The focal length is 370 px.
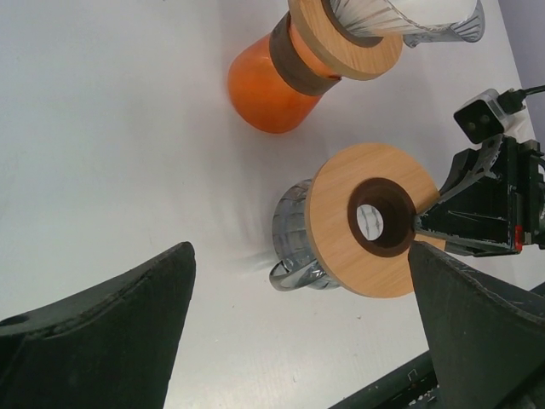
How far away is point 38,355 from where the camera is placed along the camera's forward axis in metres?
0.066

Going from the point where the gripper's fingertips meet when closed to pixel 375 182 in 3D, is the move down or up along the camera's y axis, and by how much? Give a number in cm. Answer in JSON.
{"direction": "up", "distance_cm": 3.5}

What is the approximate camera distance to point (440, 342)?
0.112 meters

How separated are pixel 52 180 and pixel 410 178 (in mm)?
275

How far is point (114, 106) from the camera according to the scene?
1.025 feet

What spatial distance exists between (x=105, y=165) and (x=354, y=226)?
201 mm

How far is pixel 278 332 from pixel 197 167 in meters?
0.169

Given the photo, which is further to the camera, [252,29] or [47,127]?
[252,29]

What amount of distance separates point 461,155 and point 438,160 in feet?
0.562

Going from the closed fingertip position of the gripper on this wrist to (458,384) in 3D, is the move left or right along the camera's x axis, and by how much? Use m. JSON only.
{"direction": "right", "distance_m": 0.040}

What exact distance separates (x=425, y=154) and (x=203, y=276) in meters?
0.343

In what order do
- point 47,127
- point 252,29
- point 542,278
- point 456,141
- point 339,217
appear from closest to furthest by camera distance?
point 339,217 → point 47,127 → point 252,29 → point 456,141 → point 542,278

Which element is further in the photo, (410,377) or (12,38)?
(410,377)

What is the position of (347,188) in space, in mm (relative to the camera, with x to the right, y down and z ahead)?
(56, -12, 271)

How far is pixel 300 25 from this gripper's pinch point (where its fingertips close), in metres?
0.168

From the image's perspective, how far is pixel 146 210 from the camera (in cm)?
30.9

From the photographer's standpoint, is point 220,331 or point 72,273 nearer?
point 72,273

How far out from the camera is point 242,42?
1.255ft

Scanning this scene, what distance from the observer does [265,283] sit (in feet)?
1.129

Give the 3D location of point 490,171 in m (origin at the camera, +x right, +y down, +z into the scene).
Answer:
(0.181, -0.027, 0.287)

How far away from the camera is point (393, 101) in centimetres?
47.7

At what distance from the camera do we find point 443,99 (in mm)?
531

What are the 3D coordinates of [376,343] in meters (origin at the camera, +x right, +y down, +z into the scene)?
(0.115, 0.153, 0.392)

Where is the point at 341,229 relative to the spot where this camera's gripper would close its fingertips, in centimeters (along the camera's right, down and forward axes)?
(3.8, 0.0, 11.4)

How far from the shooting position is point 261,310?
1.107ft

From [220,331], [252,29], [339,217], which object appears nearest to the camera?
[339,217]

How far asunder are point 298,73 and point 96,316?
24.9 centimetres
